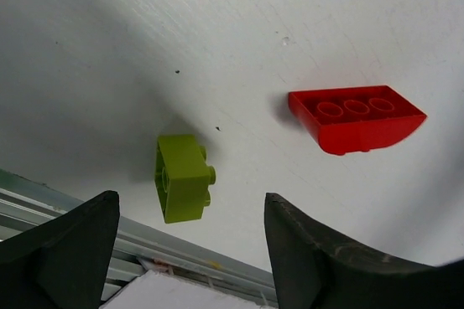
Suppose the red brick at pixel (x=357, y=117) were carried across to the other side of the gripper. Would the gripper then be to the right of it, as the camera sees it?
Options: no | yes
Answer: yes
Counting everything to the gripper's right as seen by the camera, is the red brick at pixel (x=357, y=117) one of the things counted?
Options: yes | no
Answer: yes
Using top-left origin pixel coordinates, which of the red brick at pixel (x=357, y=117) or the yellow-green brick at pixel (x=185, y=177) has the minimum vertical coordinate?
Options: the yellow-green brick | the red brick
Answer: the red brick
